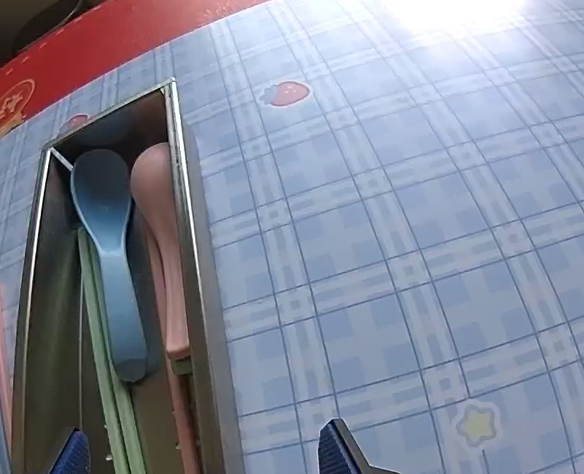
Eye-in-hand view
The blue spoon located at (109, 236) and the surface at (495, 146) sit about 20.4 centimetres from each other.
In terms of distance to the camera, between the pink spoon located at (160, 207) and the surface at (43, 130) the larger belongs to the surface at (43, 130).
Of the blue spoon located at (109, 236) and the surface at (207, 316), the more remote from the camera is the blue spoon located at (109, 236).
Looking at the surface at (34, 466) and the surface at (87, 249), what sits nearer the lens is the surface at (34, 466).
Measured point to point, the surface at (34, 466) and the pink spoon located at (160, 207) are 13.4 centimetres apart.
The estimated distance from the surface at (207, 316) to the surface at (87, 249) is 11.3 centimetres.
